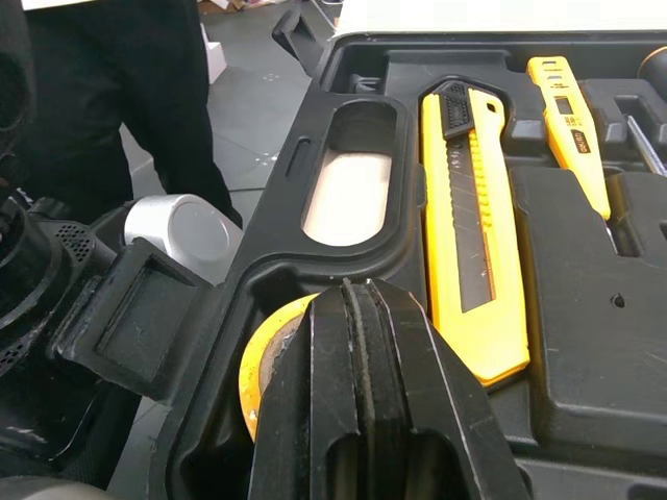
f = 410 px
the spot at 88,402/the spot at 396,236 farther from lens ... the spot at 88,402
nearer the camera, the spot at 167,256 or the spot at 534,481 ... the spot at 534,481
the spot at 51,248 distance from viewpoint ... 23 cm
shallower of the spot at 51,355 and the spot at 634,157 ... the spot at 634,157
